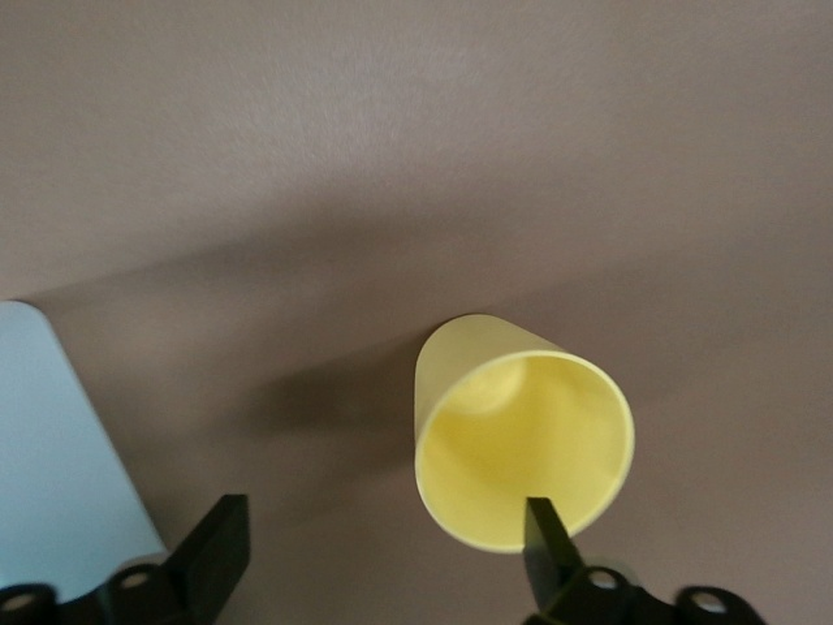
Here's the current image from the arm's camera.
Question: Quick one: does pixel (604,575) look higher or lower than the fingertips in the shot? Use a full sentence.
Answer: In the shot, pixel (604,575) appears lower than the fingertips.

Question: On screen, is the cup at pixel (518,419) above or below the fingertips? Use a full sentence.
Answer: The cup at pixel (518,419) appears above the fingertips in the camera image.

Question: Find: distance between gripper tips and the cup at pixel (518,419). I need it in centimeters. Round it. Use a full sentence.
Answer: From the fingertips, the distance to the cup at pixel (518,419) comes to 10 centimeters.

